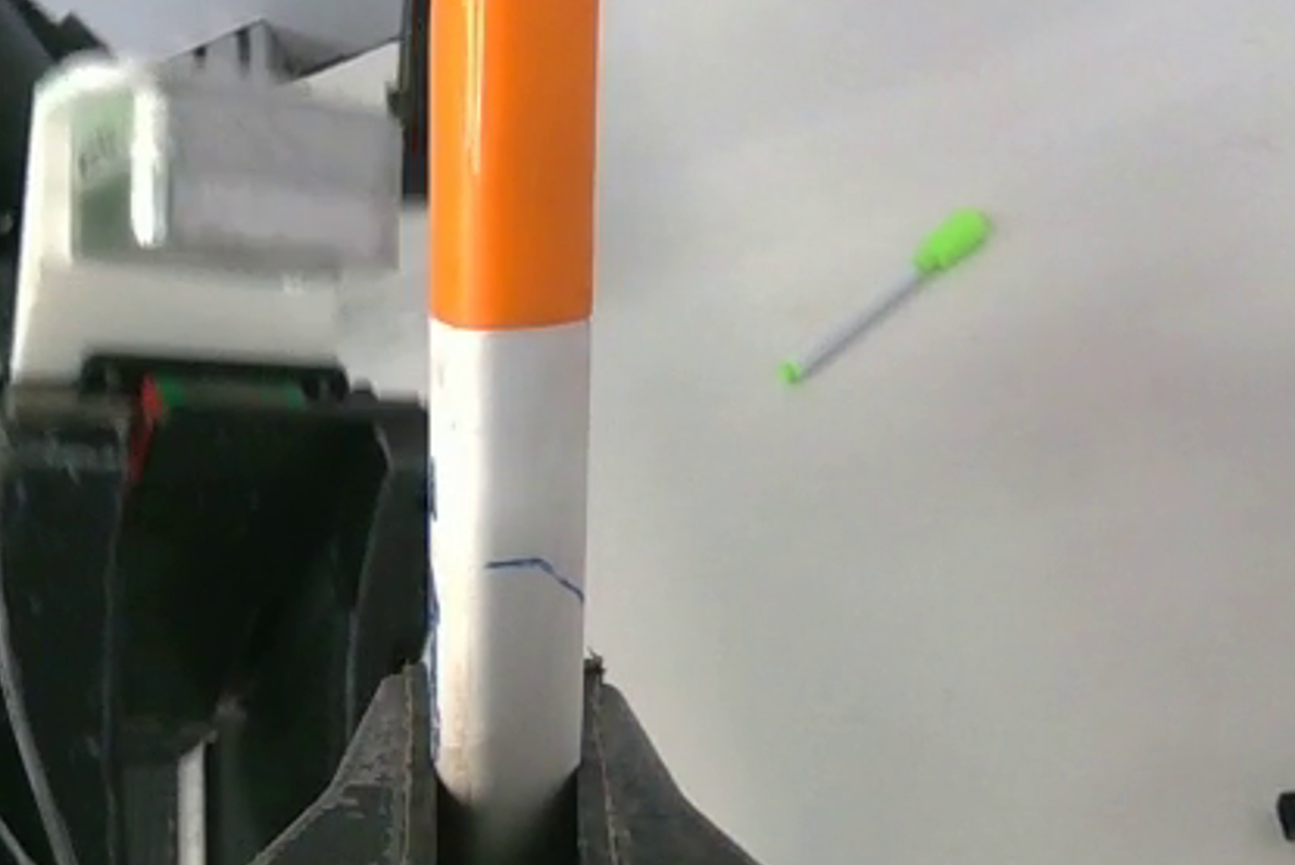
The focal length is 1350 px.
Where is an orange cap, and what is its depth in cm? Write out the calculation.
Location: (513, 85)
Opposite edges: (432, 101), (594, 101)
Span in the image = 594 - 432 = 162 px
Actual span ≈ 1.2 cm
Depth = focal length × actual span / span in the image = 1350 × 1.2 / 162 = 10.0 cm
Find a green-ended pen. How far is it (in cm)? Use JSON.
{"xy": [953, 242], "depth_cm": 55.3}
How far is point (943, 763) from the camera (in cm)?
44.7
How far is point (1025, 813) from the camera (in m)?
0.430
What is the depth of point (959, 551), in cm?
48.7
